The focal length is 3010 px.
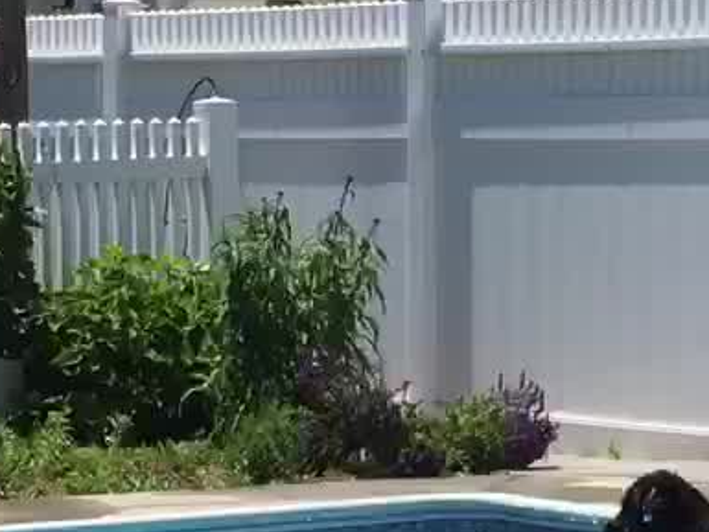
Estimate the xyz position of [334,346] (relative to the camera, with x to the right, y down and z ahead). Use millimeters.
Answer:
(-101, 405, 15065)

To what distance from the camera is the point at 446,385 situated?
1638 cm

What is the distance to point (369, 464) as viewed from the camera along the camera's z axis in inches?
573

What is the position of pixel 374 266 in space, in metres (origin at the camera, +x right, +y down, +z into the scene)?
(0.11, 0.00, 16.16)

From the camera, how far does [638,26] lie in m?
15.2

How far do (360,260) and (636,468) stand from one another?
1777 millimetres

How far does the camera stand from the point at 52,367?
15236mm

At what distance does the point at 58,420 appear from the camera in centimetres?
1475

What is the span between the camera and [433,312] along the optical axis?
642 inches

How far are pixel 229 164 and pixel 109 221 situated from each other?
0.70 meters

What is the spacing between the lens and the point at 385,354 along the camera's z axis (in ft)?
54.6

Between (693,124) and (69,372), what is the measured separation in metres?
3.36

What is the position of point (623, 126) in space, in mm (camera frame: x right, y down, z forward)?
(1366, -713, 15302)

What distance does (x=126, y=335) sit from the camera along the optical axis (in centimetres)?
1514

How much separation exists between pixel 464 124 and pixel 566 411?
1.65m

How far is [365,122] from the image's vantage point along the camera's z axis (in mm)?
16738
